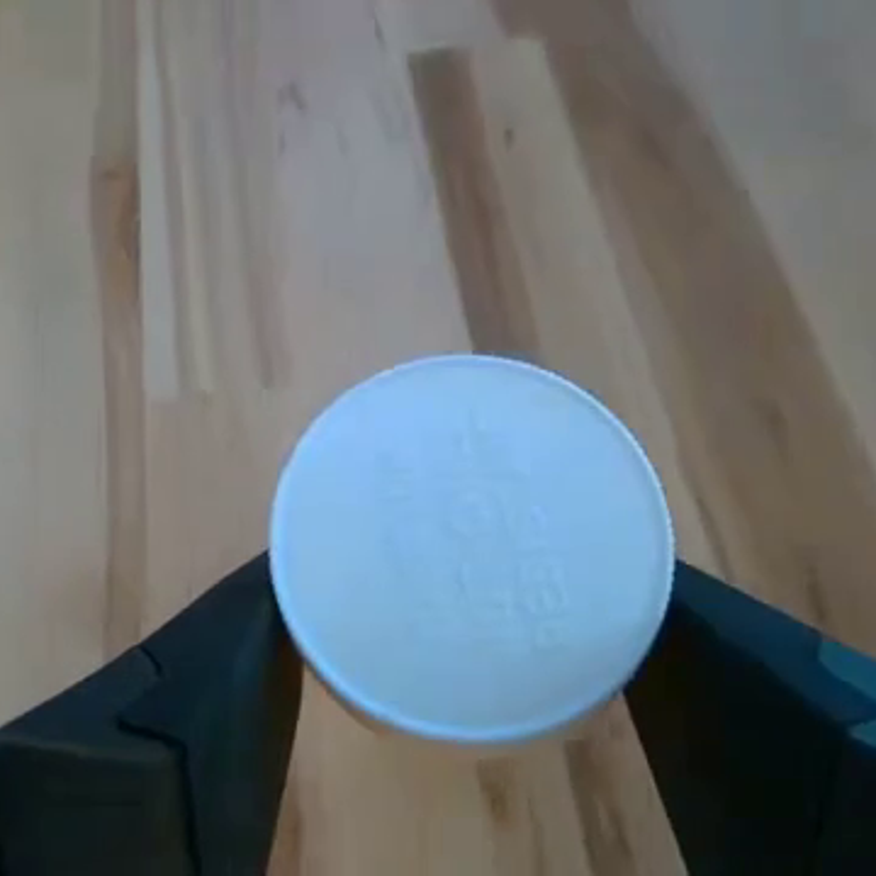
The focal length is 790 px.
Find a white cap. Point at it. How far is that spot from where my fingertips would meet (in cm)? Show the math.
Where the fingertips would meet: pixel (468, 574), depth ≈ 10.9 cm
White cap: pixel (475, 524), depth ≈ 8.3 cm
Ahead = object depth - fingertip depth = 8.3 - 10.9 = -2.6 cm
Right of the fingertips ≈ -0.2 cm
Down from the fingertips ≈ -1.0 cm
Straight-line distance = √(ahead² + right² + down²) = √((-2.6)² + (-0.2)² + (-1.0)²) = 2.8 cm
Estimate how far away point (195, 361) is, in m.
0.212
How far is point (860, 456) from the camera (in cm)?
18.9
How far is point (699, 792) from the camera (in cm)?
8.0
